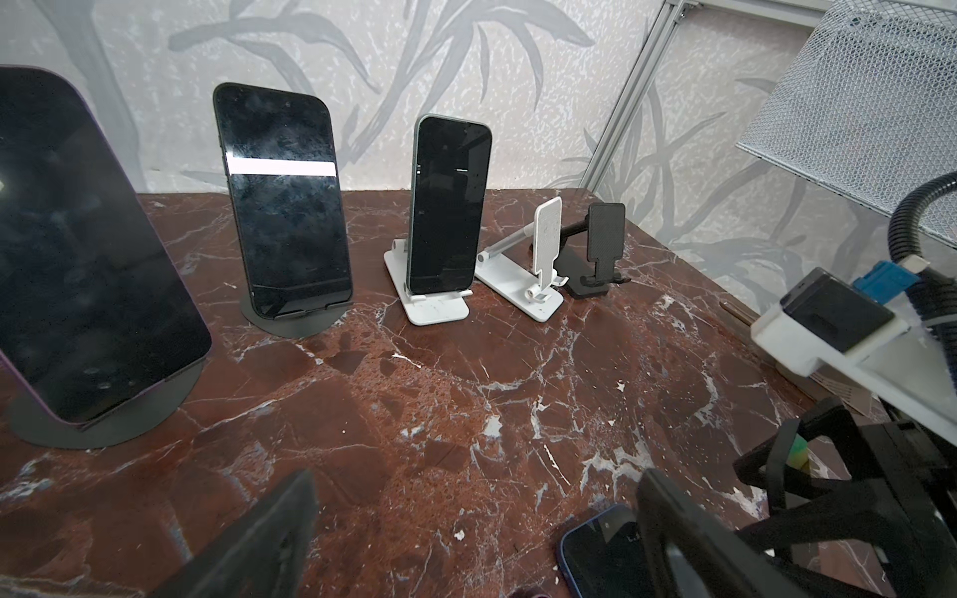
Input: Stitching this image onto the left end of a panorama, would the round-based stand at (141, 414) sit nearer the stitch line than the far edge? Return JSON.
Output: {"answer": "no"}
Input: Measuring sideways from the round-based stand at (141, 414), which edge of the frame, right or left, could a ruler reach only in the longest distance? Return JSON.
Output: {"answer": "right"}
